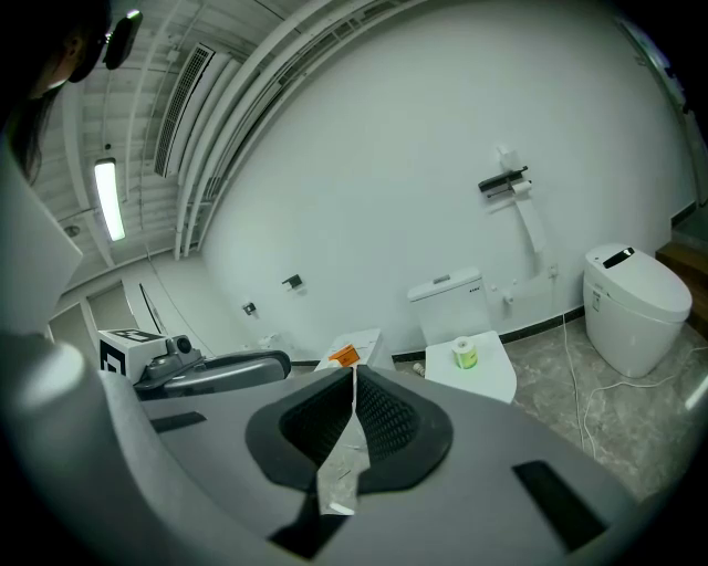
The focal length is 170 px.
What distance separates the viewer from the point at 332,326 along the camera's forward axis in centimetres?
160.8

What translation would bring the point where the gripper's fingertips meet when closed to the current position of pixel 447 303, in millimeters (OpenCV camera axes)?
(451, 43, 622)

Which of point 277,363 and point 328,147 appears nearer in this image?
point 277,363

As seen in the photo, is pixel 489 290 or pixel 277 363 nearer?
pixel 277 363

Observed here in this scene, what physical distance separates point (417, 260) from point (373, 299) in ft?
1.502

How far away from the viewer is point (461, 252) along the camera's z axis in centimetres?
91.3

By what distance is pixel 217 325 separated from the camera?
251.8 centimetres

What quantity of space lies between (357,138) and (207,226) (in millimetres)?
2559

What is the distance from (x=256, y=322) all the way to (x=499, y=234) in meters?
2.919

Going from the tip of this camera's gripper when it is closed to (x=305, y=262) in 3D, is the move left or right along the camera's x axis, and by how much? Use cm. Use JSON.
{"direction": "left", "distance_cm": 42.4}

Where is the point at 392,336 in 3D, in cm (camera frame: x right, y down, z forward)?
(32.5, 45.3, 135.8)

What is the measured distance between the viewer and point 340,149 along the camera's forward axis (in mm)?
984

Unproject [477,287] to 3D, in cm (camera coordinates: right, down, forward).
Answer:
(55.5, 2.2, 65.1)

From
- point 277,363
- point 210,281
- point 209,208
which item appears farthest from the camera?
point 210,281

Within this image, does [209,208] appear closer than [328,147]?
No

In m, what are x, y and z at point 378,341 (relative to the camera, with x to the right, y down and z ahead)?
(0.160, 0.369, 1.023)

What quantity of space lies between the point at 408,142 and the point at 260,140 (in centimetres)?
141.6

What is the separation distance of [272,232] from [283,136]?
0.895m

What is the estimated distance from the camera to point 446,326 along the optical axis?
0.767m

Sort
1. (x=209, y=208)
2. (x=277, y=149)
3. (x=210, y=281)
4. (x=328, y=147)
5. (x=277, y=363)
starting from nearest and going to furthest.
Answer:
(x=277, y=363) → (x=328, y=147) → (x=277, y=149) → (x=209, y=208) → (x=210, y=281)

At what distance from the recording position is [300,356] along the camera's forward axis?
2090 millimetres

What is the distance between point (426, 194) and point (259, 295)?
2104mm

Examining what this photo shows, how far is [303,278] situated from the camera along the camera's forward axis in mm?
1540

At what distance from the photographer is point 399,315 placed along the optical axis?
1.257 meters

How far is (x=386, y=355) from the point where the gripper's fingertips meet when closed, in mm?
1067

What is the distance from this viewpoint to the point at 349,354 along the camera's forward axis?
2.927 feet

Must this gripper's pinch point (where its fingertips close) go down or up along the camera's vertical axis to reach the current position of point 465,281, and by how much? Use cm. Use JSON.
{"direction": "up", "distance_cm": 6.1}
